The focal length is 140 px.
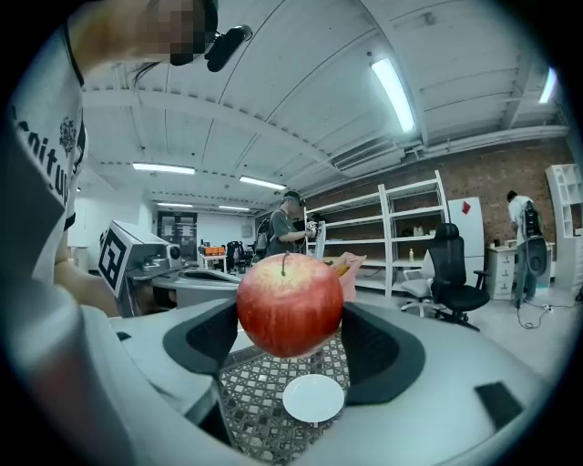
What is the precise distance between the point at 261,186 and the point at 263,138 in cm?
176.0

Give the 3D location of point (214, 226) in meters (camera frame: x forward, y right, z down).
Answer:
(4.619, -2.841, -0.196)

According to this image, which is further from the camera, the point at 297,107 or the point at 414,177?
the point at 414,177

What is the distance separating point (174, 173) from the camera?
2.34 meters

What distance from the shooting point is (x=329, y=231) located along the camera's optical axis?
331.8 cm

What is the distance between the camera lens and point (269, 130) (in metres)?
1.59

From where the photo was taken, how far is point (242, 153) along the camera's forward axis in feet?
7.12

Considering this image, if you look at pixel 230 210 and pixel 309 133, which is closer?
pixel 309 133

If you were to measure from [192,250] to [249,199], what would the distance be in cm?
281.2

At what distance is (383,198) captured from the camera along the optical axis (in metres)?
1.93

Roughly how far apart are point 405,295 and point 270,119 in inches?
126.81

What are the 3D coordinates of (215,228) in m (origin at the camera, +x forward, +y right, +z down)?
(4.623, -2.804, -0.096)

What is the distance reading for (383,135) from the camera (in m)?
1.62

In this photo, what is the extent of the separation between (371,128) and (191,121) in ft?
8.35

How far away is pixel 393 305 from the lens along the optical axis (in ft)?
4.89

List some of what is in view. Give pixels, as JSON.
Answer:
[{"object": "plate", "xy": [312, 397]}, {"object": "apple", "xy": [291, 306]}, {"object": "black chair", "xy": [454, 273]}]

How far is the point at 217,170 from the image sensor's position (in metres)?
2.61

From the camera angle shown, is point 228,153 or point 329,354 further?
point 228,153
